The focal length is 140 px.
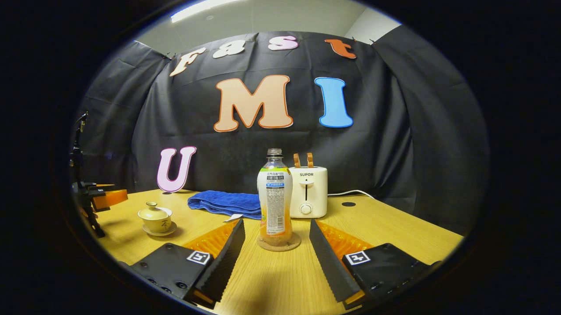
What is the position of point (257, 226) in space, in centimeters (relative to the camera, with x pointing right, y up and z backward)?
(-6.3, -21.7, -34.4)

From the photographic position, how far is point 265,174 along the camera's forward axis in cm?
23.5

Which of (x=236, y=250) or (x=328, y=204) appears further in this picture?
(x=328, y=204)

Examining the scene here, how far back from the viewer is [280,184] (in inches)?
8.96

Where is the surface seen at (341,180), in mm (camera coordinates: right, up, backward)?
(288, -121, -610)

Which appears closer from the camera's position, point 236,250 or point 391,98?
point 236,250

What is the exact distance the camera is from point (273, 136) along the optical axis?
643mm

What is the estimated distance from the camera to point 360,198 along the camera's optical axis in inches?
21.59

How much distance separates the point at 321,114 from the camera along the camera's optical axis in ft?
2.02

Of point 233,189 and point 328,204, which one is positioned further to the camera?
point 233,189

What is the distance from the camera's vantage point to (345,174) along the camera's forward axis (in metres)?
0.60

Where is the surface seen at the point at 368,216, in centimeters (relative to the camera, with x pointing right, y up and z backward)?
(28.1, -21.1, -34.8)

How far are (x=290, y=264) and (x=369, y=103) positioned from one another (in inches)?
30.91

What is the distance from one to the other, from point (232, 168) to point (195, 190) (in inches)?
12.29

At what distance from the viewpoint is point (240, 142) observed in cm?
66.3

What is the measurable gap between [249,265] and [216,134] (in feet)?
2.20

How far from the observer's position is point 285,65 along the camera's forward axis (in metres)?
0.64

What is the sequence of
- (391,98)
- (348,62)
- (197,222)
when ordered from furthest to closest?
(348,62) > (391,98) > (197,222)

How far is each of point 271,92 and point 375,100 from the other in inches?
21.34

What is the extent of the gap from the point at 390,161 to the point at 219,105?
36.81 inches

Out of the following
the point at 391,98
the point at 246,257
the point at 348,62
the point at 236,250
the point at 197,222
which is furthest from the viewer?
the point at 348,62

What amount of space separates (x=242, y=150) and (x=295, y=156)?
29.4cm

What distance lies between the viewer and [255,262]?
0.18 m
